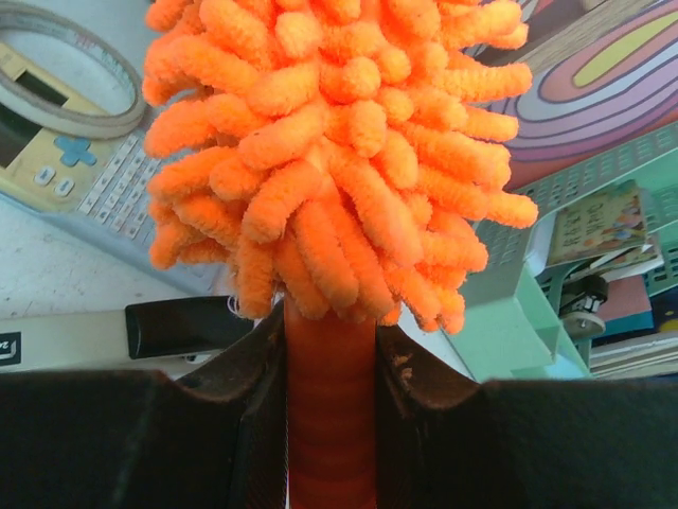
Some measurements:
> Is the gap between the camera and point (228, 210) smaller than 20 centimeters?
yes
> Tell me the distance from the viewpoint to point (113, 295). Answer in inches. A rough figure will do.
approximately 9 inches
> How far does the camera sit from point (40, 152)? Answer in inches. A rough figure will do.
approximately 9 inches
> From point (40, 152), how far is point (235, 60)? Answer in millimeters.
approximately 195 millimeters
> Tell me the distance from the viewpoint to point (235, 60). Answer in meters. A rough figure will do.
approximately 0.08 meters
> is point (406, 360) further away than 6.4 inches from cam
no
